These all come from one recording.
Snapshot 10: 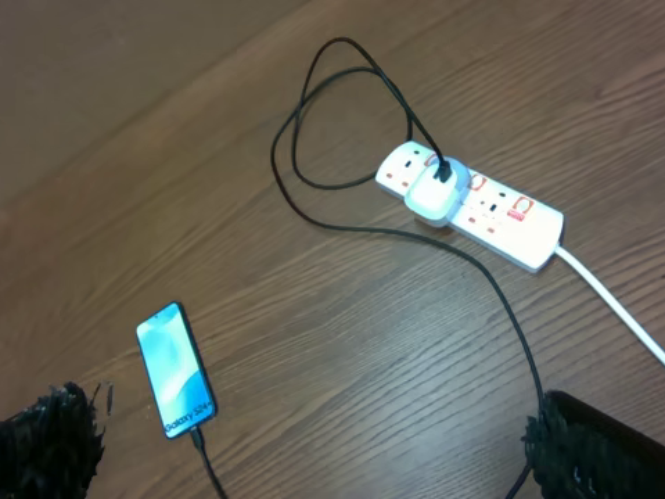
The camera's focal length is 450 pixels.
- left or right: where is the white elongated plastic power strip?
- right
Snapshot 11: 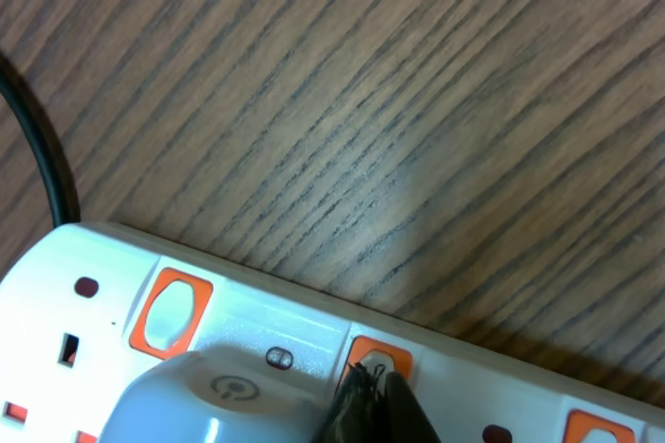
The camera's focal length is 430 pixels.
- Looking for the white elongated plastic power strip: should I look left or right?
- left
